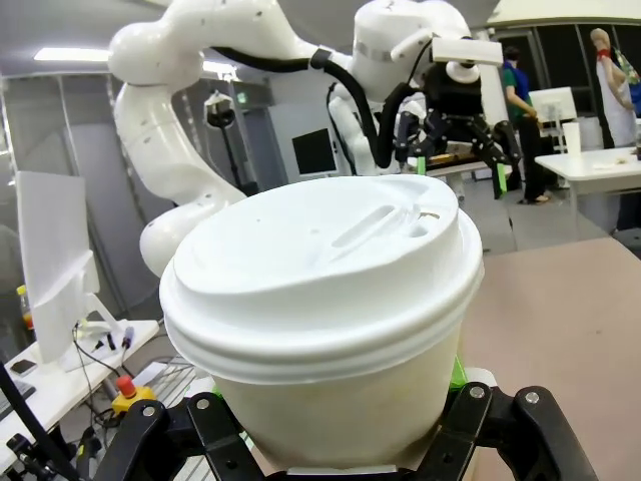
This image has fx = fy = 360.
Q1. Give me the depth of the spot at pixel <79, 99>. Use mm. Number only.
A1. 2580

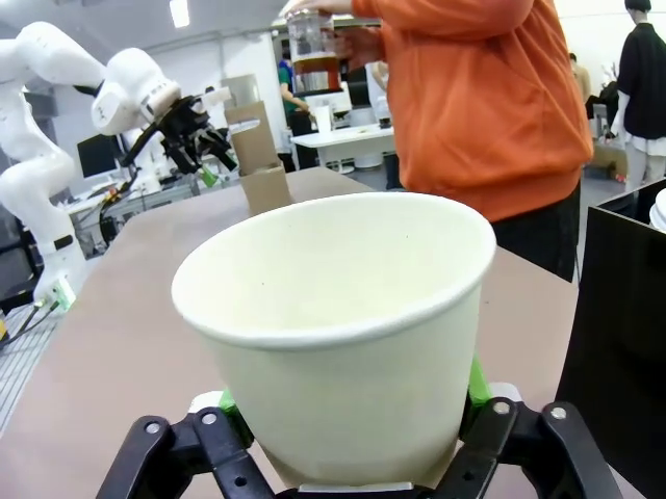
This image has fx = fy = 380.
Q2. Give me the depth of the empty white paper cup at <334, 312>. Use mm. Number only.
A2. 141

